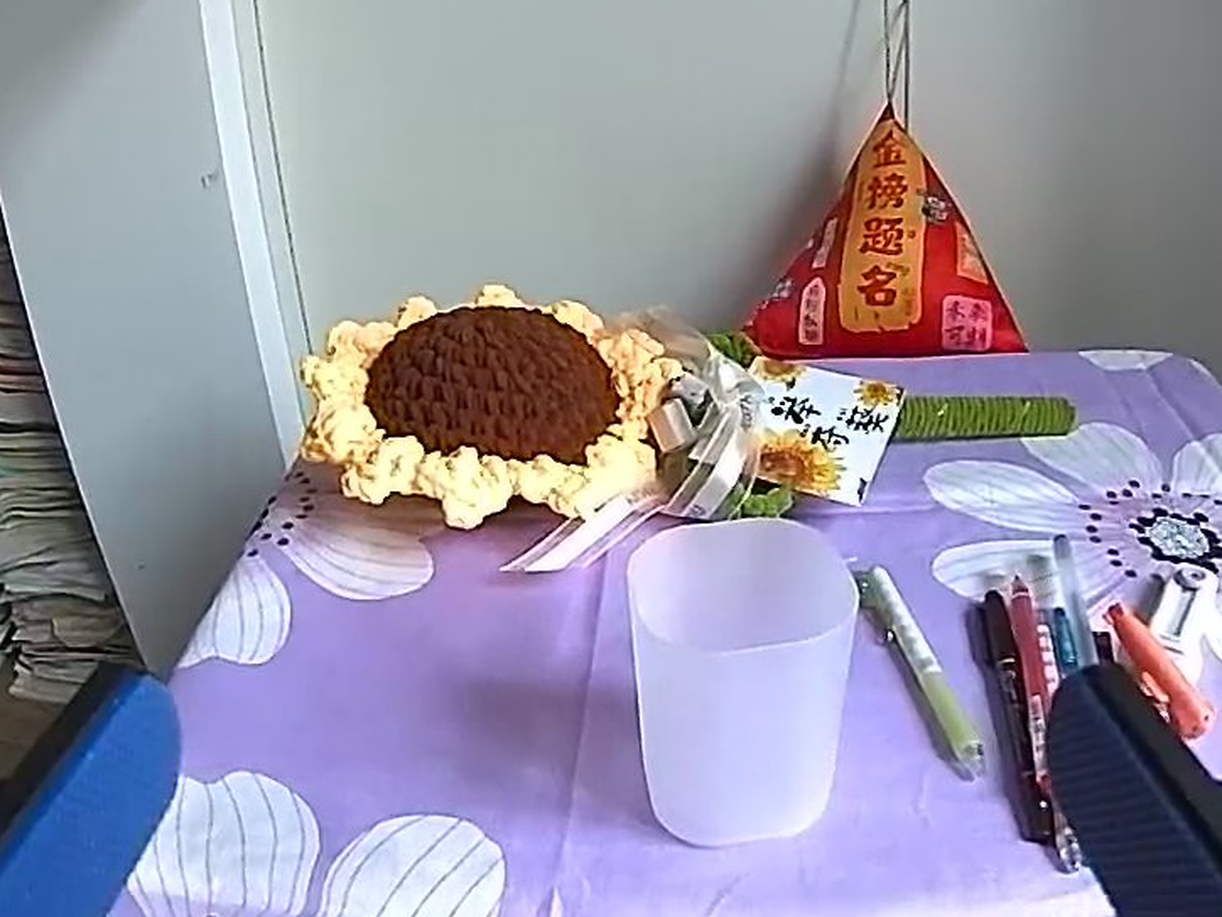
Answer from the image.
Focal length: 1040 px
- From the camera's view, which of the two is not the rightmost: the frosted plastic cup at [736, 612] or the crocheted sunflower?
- The crocheted sunflower.
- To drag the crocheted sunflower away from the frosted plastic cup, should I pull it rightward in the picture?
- No.
